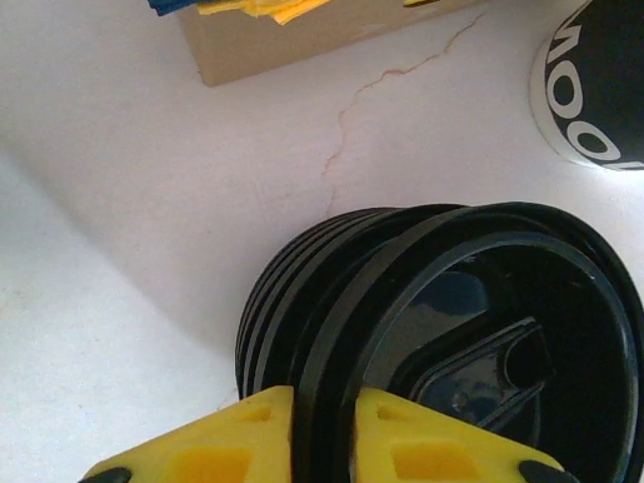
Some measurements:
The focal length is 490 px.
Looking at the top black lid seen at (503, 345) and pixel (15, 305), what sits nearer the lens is the top black lid seen at (503, 345).
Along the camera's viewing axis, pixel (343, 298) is 0.09 m out.
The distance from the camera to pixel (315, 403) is 0.08 m.
